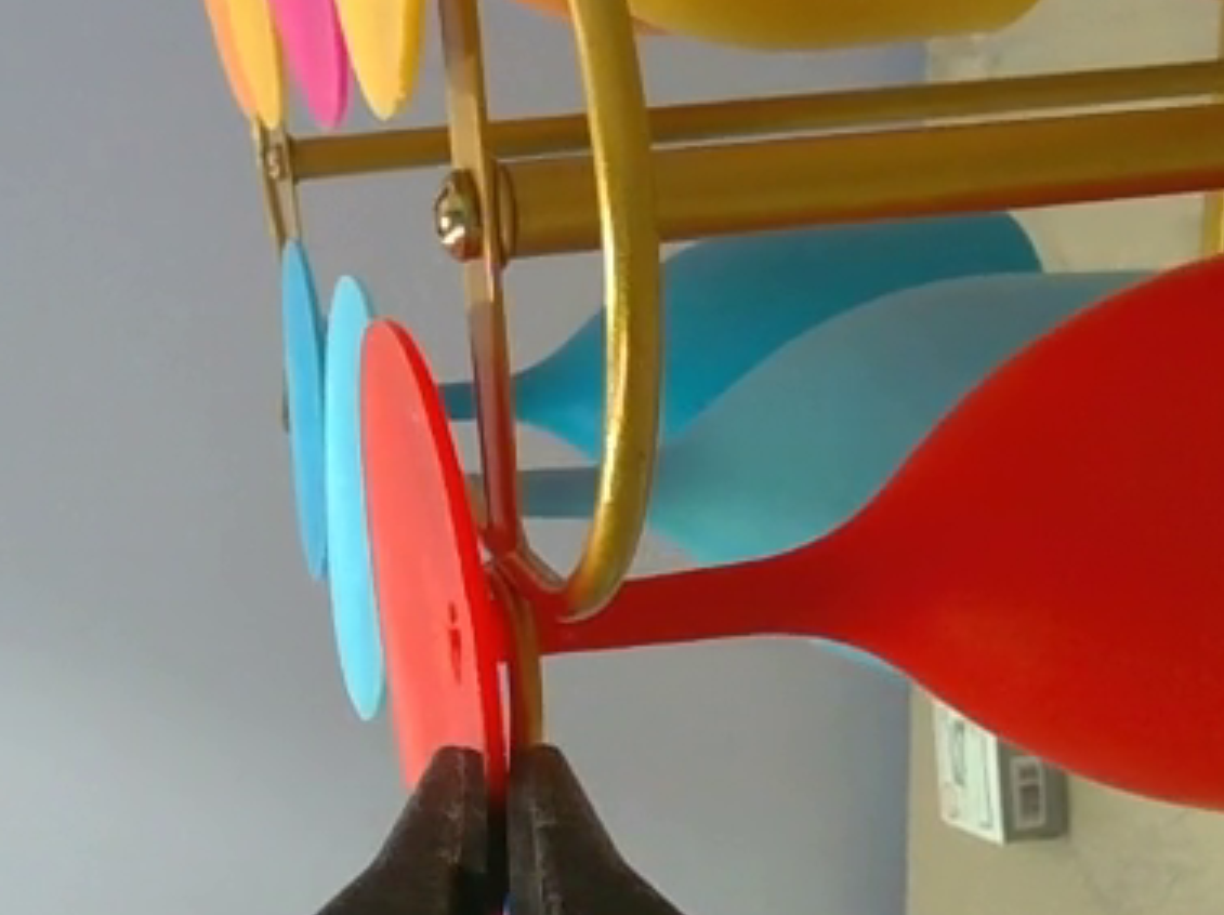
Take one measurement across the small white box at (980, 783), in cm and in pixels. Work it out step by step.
True size ≈ 6.4 cm
Endpoints: (935, 758), (1063, 829)
Size in the image = √((1063 − 935)² + (829 − 758)²) = 146 px
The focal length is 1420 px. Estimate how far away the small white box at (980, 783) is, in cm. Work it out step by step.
Distance = focal length × true size / size in the image = 1420 × 6.4 / 146 = 62.2 cm
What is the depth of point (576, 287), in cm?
69.9
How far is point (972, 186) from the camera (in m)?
0.172
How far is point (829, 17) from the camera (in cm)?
27.8
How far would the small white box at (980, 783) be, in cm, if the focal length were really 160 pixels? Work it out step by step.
Distance = focal length × true size / size in the image = 160 × 6.4 / 146 = 7.0 cm
